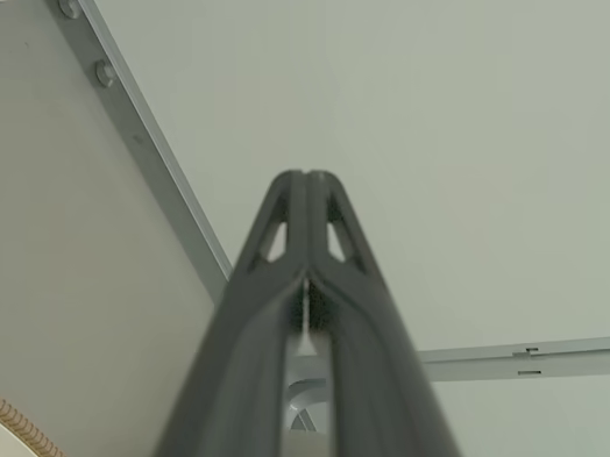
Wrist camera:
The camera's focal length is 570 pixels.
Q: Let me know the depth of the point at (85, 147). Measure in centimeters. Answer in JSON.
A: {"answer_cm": 73.0}
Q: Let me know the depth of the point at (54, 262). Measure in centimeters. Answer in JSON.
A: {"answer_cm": 66.3}
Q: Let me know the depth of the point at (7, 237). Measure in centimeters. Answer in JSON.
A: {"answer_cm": 60.3}
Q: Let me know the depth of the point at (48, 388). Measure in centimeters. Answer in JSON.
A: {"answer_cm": 63.6}
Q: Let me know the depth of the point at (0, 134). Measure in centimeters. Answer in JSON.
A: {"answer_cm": 60.3}
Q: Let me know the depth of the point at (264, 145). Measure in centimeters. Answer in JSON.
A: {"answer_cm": 74.0}
